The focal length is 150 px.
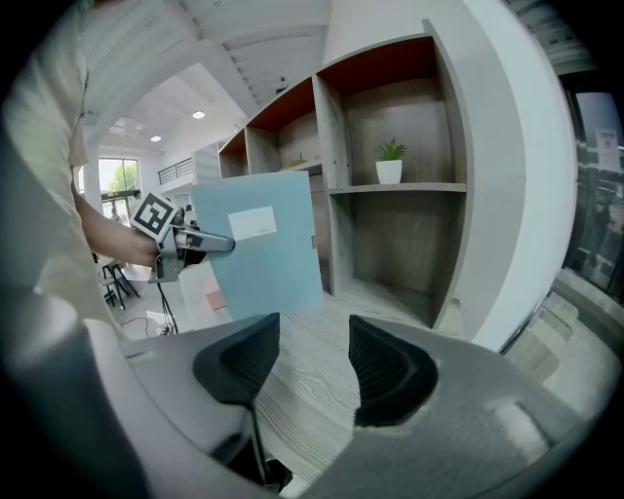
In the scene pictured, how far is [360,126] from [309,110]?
18.4cm

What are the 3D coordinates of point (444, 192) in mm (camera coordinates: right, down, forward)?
(295, -116, 252)

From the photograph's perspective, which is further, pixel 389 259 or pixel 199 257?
pixel 389 259

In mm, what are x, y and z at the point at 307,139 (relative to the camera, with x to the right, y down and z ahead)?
(-13, -345, 426)

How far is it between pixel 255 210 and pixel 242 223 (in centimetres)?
3.7

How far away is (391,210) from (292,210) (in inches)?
9.91

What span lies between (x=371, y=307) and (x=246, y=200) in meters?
0.364

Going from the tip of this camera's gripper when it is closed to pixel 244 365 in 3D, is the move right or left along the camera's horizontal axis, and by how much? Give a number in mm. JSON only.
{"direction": "left", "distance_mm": 32}

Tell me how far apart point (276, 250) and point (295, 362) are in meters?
0.217

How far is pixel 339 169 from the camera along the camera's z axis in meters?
0.318

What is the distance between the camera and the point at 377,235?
0.390 m

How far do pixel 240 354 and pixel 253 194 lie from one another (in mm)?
255

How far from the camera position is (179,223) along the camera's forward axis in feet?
0.689

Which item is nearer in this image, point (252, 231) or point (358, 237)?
point (252, 231)

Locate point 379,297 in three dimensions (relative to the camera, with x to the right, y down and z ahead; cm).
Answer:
(17.9, 14.0, 35.4)

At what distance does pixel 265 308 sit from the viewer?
0.329 meters

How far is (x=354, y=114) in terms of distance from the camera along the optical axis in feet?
1.023

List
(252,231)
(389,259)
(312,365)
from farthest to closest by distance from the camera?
(389,259) → (252,231) → (312,365)

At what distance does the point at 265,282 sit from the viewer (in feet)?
1.023

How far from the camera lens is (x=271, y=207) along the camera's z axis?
10.80 inches

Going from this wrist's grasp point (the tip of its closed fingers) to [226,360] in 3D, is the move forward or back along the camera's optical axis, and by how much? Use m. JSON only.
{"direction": "back", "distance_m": 0.053}

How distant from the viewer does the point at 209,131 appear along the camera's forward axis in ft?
9.444

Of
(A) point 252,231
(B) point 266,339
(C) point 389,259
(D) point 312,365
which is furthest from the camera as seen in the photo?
(C) point 389,259

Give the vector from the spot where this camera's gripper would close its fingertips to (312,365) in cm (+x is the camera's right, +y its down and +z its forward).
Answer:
(0.9, 15.7, 10.5)

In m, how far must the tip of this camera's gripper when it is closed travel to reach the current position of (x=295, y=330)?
0.229

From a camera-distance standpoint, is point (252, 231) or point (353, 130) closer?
point (252, 231)

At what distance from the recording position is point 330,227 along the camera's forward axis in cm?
32.4
